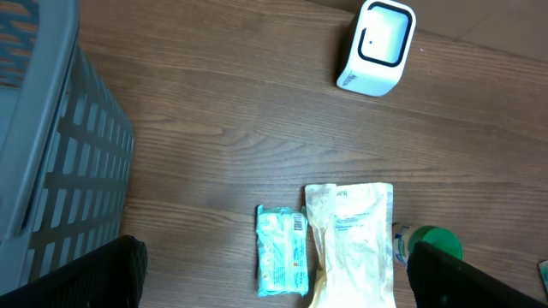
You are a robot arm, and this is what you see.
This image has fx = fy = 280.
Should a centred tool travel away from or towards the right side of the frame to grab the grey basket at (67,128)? away from
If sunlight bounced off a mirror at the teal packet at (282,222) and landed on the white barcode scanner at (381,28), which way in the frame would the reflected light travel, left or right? right
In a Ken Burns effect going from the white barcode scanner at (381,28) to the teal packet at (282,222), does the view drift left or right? left
